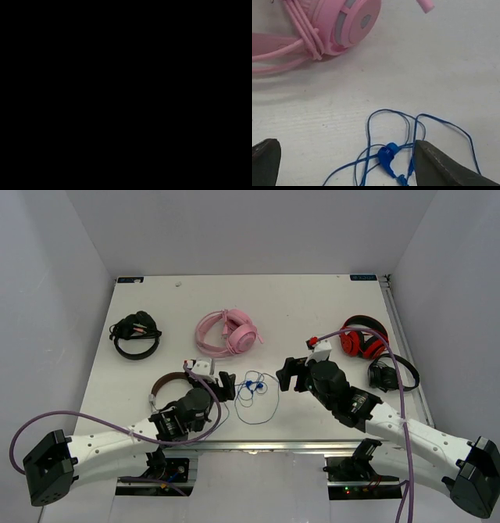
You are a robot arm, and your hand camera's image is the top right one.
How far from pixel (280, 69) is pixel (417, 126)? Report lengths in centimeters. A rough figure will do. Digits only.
15
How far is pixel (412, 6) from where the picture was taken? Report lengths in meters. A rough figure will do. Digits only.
0.43
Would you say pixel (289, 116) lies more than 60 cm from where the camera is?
Nope
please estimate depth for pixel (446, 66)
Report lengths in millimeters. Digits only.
390
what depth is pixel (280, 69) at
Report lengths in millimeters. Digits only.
294
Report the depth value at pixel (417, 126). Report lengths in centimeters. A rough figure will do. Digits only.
33
